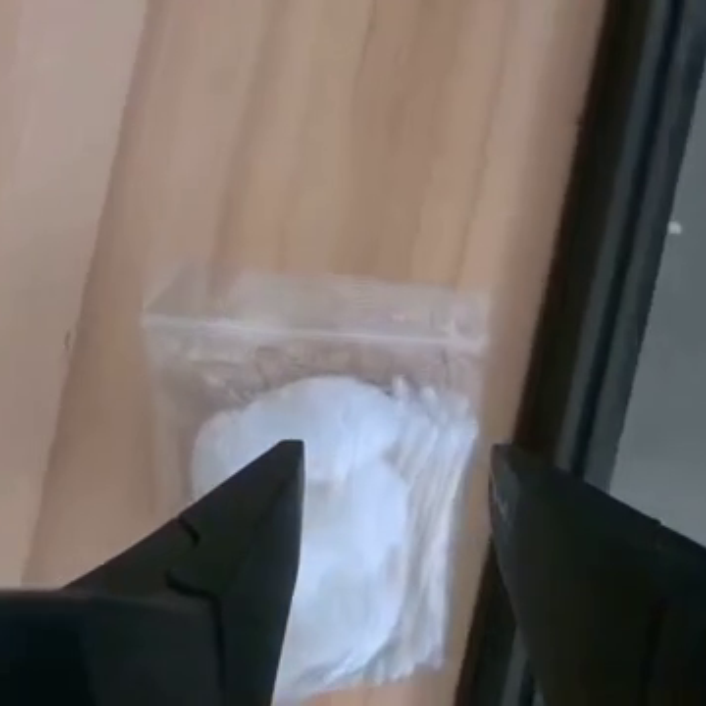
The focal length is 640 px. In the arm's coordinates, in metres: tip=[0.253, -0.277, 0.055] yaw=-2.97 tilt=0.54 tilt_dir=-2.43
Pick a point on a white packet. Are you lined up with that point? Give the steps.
White packet: pixel (326, 489)
Where the gripper would land: (289, 413)
Offset right in the image ~ 0.010 m
Offset up in the image ~ -0.021 m
Image right, in the arm's axes = (cos(yaw), sin(yaw)) = (cos(-2.97), sin(-2.97)) = (-0.985, -0.171)
Image up, in the arm's axes = (-sin(yaw), cos(yaw)) = (0.171, -0.985)
Move = offset right * image right + offset up * image up = 0.010 * (-0.985, -0.171) + (-0.021) * (0.171, -0.985) = (-0.013, 0.019) m
Target = tip + move = (0.253, -0.277) + (-0.013, 0.019) = (0.240, -0.258) m
Length of the move = sqrt((-0.013)**2 + 0.019**2) = 0.023 m
Lined up (within 0.02 m)? 0.023 >= 0.02, so no
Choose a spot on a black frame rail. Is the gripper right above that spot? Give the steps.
Black frame rail: pixel (618, 295)
Where the gripper would land: (289, 413)
Offset right in the image ~ 0.100 m
Offset up in the image ~ 0.029 m
Image right, in the arm's axes = (cos(yaw), sin(yaw)) = (cos(-2.97), sin(-2.97)) = (-0.985, -0.171)
Image up, in the arm's axes = (-sin(yaw), cos(yaw)) = (0.171, -0.985)
Move = offset right * image right + offset up * image up = 0.100 * (-0.985, -0.171) + 0.029 * (0.171, -0.985) = (-0.094, -0.046) m
Target = tip + move = (0.253, -0.277) + (-0.094, -0.046) = (0.159, -0.323) m
Length of the move = sqrt((-0.094)**2 + (-0.046)**2) = 0.105 m
Lined up (within 0.02 m)? 0.105 >= 0.02, so no
